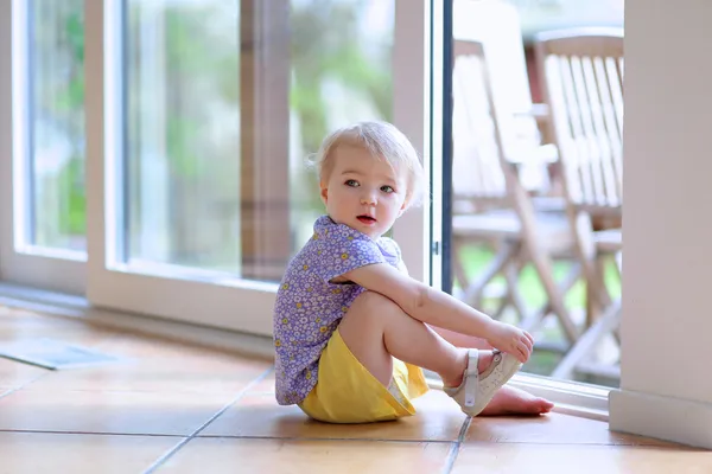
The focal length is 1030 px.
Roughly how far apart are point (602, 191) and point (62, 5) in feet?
5.30

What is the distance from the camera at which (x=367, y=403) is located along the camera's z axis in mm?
1413

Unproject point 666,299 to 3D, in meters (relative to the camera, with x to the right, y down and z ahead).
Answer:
(0.39, 0.08, 1.31)

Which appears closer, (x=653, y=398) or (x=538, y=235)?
(x=653, y=398)

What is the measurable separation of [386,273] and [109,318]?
1.09m

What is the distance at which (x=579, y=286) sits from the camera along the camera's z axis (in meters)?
4.90

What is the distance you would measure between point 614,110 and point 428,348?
1695mm

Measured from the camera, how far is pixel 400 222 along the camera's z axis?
1.73m

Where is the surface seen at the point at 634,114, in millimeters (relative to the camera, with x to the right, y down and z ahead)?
(358, -158, 1326)

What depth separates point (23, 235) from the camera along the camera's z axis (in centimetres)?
284

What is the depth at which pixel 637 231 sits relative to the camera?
4.37ft

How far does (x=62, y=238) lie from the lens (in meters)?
2.80

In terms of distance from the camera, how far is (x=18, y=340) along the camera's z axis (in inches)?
81.5

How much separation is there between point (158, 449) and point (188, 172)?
3.81ft

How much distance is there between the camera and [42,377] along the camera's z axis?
1.74 meters

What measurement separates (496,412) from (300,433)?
11.5 inches

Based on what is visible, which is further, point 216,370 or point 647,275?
point 216,370

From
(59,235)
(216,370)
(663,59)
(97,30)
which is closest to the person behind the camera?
(663,59)

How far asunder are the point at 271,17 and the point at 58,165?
0.94 meters

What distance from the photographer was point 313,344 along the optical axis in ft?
4.74

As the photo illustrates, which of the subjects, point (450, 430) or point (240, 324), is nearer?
point (450, 430)

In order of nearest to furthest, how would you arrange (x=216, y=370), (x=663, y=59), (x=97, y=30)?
(x=663, y=59) < (x=216, y=370) < (x=97, y=30)

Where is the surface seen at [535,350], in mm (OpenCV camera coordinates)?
(626, 395, 3590)
